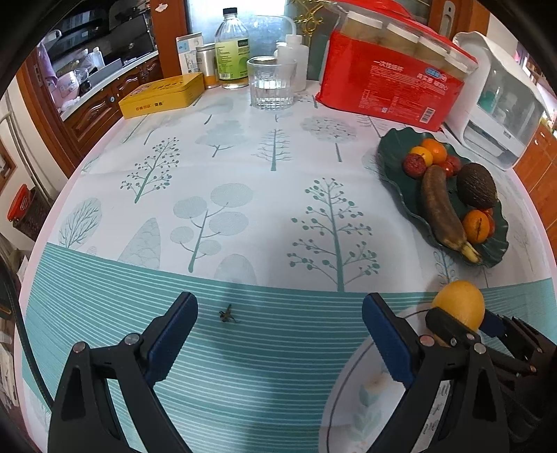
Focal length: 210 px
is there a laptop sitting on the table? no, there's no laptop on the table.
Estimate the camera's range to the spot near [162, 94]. 30.7 centimeters.
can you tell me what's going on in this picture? a black robot gripper holds a round yellow-orange item over a white plate on a table with a tree-patterned cloth, with a dark green dish of fruit, a glass, bottles and a red package further back.
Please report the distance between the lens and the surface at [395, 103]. 28.9 centimeters.
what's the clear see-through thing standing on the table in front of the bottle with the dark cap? a drinking glass
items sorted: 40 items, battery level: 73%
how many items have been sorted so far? 40 items have been sorted so far.
